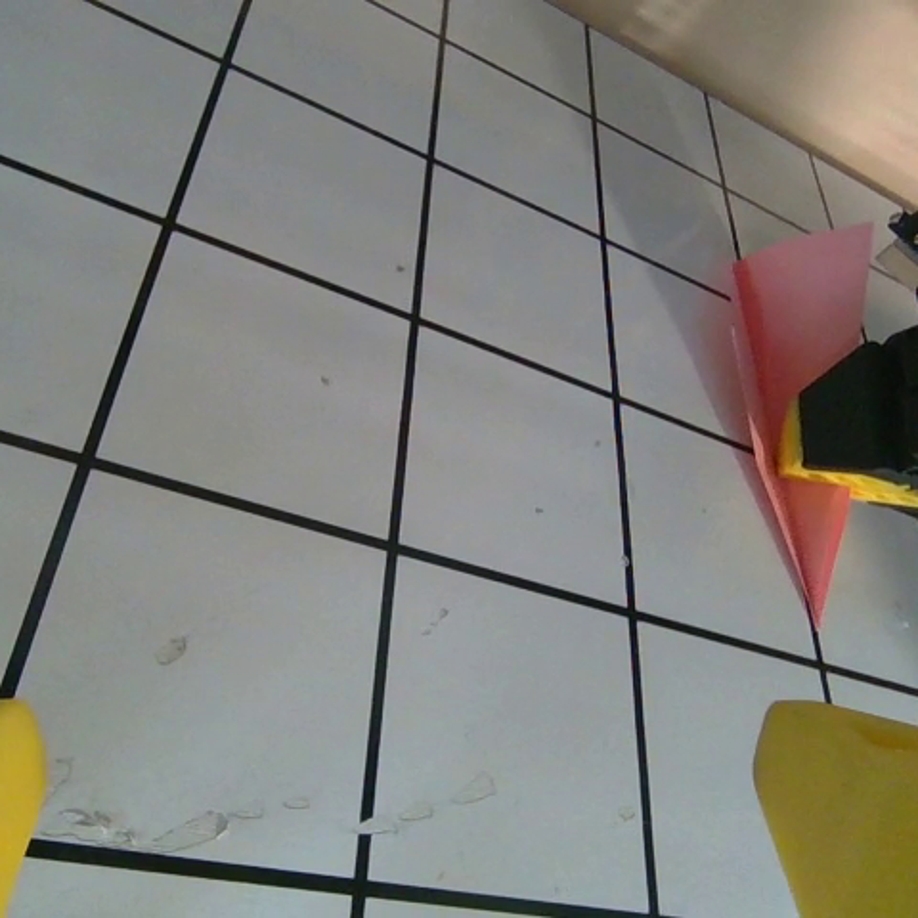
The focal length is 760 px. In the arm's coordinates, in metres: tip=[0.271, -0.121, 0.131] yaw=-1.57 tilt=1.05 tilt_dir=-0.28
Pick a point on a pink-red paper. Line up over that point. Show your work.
Pink-red paper: at (800, 291)
Spot straight below the gripper: (177, 818)
Error right in the image ≈ 0.269 m
Error up in the image ≈ 0.252 m
Image right, in the arm's axes = (cos(yaw), sin(yaw)) = (cos(-1.57), sin(-1.57)) = (0.001, -1.000)
Image up, in the arm's axes = (-sin(yaw), cos(yaw)) = (1.000, 0.001)
Move = error right × image right + error up × image up = 0.269 × (0.001, -1.000) + 0.252 × (1.000, 0.001) = (0.252, -0.269) m
Goal = tip + move = (0.271, -0.121) + (0.252, -0.269) = (0.523, -0.390) m
Distance to move = √(0.252² + (-0.269)²) = 0.369 m
Lined up before moving (within 0.02 m)? 0.369 ≥ 0.02, so no
